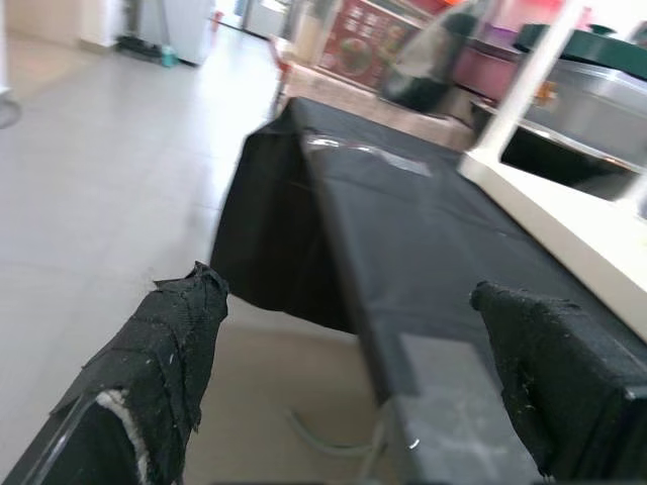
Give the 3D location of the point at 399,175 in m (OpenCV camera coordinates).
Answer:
(0.092, -0.089, 0.518)

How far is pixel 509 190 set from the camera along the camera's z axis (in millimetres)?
589

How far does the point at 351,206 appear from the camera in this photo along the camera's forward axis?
0.39 m

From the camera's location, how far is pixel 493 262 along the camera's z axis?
0.40 m

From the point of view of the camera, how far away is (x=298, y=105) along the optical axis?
68.8 cm

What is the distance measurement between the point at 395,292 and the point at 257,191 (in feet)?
1.90

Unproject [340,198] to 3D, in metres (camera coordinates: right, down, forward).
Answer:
(0.013, -0.046, 0.402)

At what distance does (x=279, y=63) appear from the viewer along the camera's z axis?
1.02 metres

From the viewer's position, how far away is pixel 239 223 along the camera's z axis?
0.88 meters

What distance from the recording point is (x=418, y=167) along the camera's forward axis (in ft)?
1.90

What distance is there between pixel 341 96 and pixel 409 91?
7.30 inches

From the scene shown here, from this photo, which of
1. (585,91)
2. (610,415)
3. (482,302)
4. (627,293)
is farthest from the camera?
(585,91)

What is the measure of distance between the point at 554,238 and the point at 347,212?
28.0 cm

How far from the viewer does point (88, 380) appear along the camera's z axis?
60 mm

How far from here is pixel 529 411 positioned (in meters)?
0.08

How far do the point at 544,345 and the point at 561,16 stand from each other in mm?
698

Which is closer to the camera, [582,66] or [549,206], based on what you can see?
[549,206]

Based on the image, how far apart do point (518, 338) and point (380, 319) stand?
0.586 ft

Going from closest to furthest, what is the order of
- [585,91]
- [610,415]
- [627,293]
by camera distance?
[610,415] → [627,293] → [585,91]

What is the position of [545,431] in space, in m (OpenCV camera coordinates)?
(0.040, 0.034, 0.074)

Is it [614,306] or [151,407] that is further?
[614,306]

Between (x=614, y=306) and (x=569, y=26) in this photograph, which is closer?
(x=614, y=306)

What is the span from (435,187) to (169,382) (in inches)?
19.83
